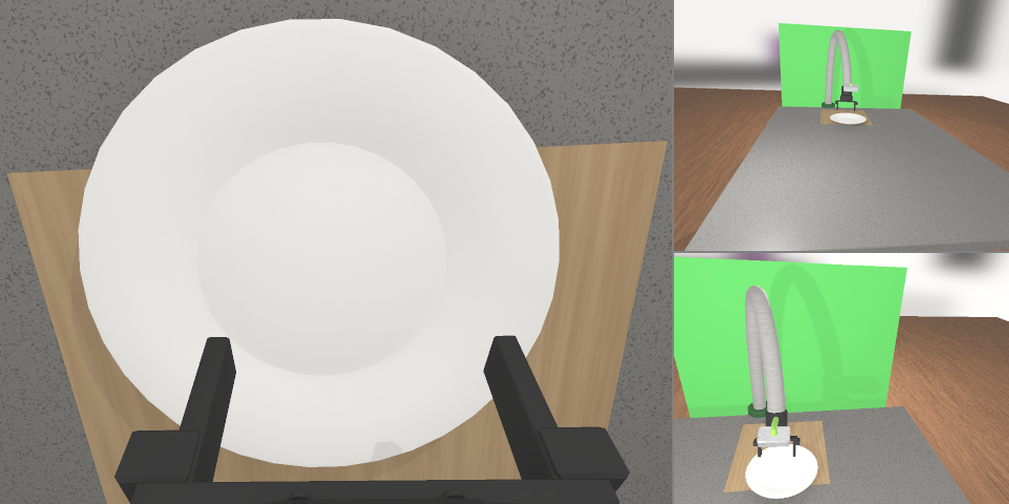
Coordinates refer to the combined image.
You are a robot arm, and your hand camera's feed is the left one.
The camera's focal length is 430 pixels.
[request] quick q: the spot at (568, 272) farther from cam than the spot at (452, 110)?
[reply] yes
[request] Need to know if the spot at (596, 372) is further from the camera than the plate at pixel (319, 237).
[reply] yes
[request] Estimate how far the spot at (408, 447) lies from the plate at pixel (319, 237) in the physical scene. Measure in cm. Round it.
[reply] 11 cm
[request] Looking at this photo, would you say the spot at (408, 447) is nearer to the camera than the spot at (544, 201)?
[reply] no
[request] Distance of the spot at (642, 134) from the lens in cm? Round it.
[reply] 18 cm
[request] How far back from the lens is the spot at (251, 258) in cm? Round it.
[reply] 19 cm
